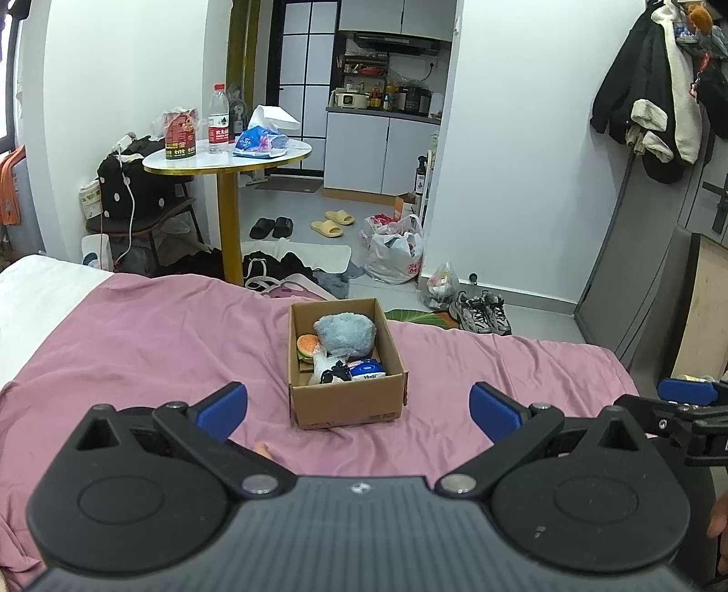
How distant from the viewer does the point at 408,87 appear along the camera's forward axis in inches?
92.83

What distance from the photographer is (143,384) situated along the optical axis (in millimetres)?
488

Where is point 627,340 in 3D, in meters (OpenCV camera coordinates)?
(1.170, 0.158, 1.120)

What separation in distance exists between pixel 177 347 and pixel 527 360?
27.09 inches

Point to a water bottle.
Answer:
(219,119)

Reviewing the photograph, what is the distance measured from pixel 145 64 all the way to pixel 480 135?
5.501ft

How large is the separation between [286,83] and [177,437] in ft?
11.09

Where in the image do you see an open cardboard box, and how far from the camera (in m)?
[347,401], 0.439 m

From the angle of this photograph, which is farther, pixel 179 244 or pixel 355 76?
pixel 355 76

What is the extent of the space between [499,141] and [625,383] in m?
1.11

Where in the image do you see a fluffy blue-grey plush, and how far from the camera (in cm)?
[345,334], 54.0 cm

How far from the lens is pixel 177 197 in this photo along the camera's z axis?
1.36m

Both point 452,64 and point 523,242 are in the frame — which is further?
point 523,242

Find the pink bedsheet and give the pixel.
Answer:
(137, 328)

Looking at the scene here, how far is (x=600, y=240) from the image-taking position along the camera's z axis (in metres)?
1.38

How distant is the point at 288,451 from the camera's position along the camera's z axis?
1.428 ft

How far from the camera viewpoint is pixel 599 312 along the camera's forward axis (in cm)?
137.8

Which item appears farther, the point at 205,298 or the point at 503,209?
the point at 503,209

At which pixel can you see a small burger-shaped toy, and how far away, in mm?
(307,347), 567 mm

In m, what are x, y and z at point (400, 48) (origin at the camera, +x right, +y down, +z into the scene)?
(0.348, -2.138, 2.231)

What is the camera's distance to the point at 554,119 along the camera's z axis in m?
1.12

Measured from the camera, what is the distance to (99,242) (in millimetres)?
1065
